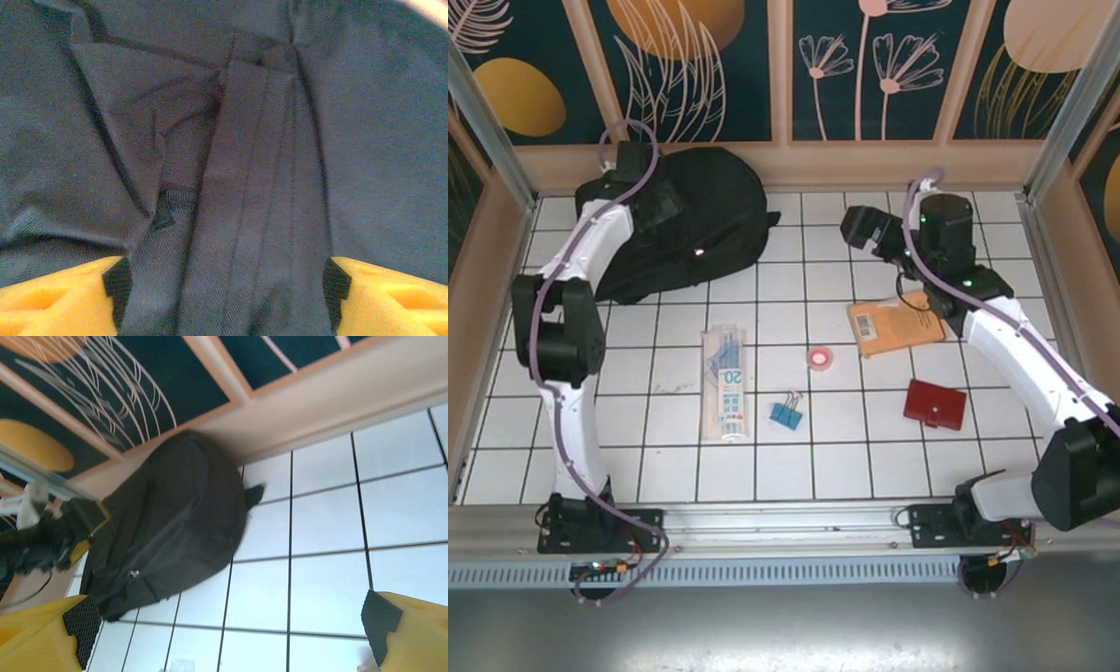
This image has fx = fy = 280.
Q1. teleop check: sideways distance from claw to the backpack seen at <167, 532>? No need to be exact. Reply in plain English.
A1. The side offset from the fingertips to the backpack seen at <167, 532> works out to 8 cm to the left.

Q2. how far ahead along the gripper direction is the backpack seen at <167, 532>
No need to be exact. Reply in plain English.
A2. Depth-wise, along the approach, the backpack seen at <167, 532> lies in front of the fingers by 28 cm.

